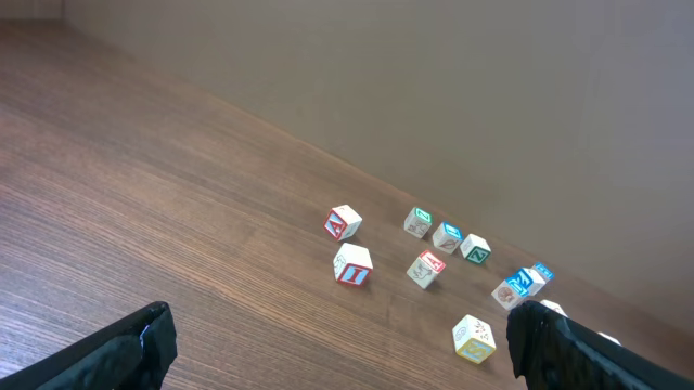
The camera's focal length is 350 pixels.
(1) Looking at the photo, should the gripper move up or down to increase its distance from the cream cube at pixel (473, 337)?
(1) up
(2) down
Solution: 1
(2) Should the gripper move right or left so that it ends up farther from the cream cube at pixel (473, 337)?
(1) right
(2) left
Solution: 2
(3) The red-numbered cube at pixel (343, 221) needs to end up where the cream cube at pixel (473, 337) is; how far left/right, up/down and forward/back should it go by the camera's axes?
(1) left 12.9 centimetres, up 10.9 centimetres, back 6.8 centimetres
(2) left 12.9 centimetres, down 10.9 centimetres, back 6.8 centimetres
(3) right 12.9 centimetres, up 10.9 centimetres, back 6.8 centimetres
(4) right 12.9 centimetres, down 10.9 centimetres, back 6.8 centimetres
Solution: 4
